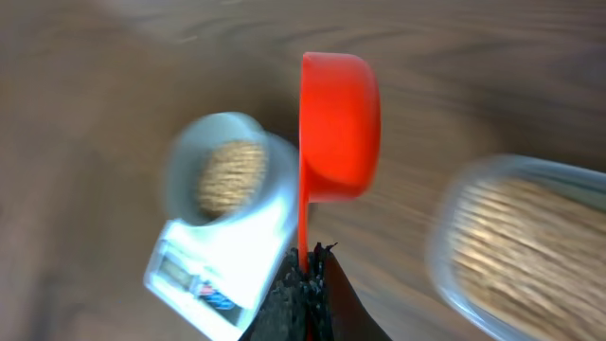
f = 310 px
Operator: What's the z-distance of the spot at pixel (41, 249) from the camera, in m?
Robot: Looks like 0.504 meters.
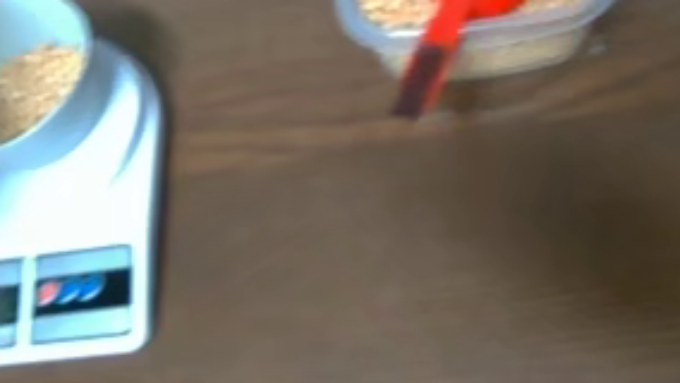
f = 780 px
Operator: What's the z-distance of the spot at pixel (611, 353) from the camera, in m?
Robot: Looks like 0.399 meters.
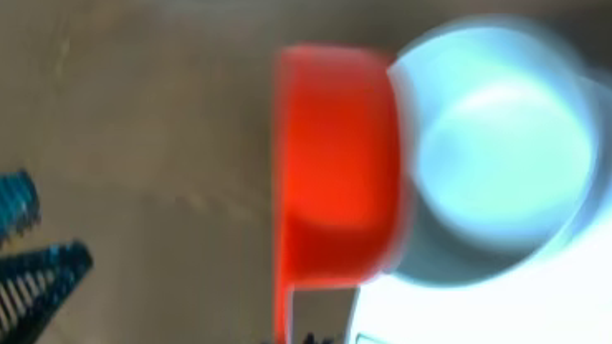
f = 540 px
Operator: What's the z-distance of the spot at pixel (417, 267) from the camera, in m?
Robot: Looks like 0.252 meters.
